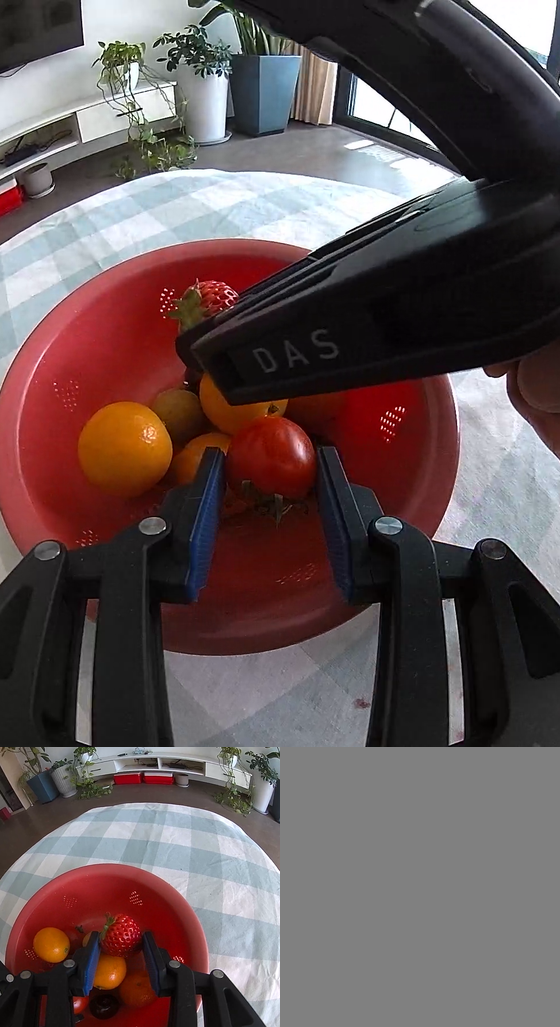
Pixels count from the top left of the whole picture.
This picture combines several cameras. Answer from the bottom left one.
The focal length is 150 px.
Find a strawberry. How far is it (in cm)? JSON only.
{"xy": [121, 936], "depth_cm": 10.3}
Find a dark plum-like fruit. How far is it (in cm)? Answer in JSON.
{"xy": [104, 1005], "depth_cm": 11.3}
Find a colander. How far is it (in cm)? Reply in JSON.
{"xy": [96, 884], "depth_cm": 16.0}
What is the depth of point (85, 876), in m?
0.155
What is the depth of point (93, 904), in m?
0.175
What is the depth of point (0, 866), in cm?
131.0
